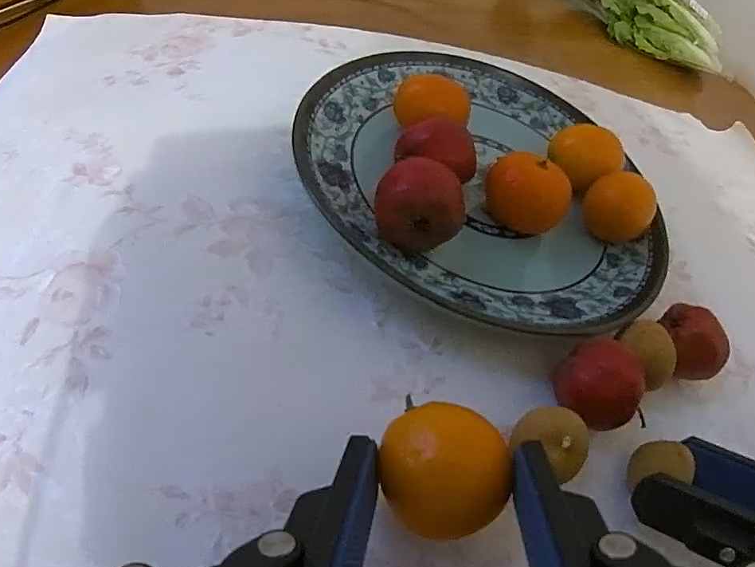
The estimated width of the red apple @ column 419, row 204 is 3 centimetres.
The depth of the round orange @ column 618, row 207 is 20 centimetres.
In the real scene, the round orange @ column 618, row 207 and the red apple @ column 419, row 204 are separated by 9 centimetres, point to point.
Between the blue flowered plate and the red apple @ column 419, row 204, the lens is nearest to the red apple.
